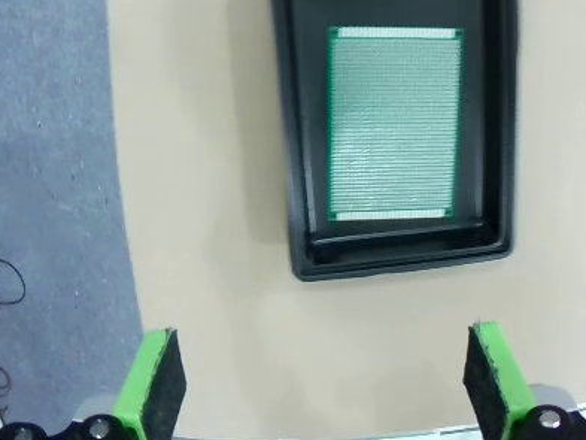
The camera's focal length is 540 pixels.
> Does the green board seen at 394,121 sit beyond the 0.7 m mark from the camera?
nope
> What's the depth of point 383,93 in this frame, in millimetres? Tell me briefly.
Measured from the camera, point 383,93 is 309 mm away.
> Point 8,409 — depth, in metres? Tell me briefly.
The depth of point 8,409 is 1.516 m.
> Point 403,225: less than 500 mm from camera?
yep
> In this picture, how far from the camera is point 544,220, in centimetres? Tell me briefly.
The z-distance from the camera to point 544,220 is 34.2 cm.
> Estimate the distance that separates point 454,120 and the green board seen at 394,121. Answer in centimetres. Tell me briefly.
The real-world distance between point 454,120 and the green board seen at 394,121 is approximately 3.7 cm.
